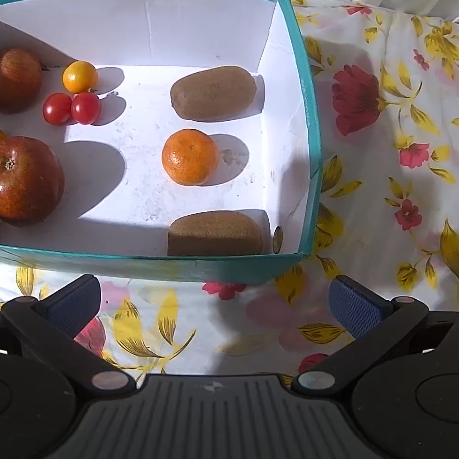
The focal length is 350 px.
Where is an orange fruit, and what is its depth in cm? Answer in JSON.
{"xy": [189, 154], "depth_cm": 26.3}
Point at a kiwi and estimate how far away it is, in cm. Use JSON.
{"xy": [214, 94], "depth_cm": 28.4}
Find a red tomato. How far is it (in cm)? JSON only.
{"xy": [87, 105], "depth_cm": 28.5}
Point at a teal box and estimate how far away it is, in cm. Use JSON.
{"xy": [147, 33], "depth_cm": 28.5}
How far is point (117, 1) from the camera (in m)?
0.249
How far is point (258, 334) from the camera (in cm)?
25.2
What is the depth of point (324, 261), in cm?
27.2
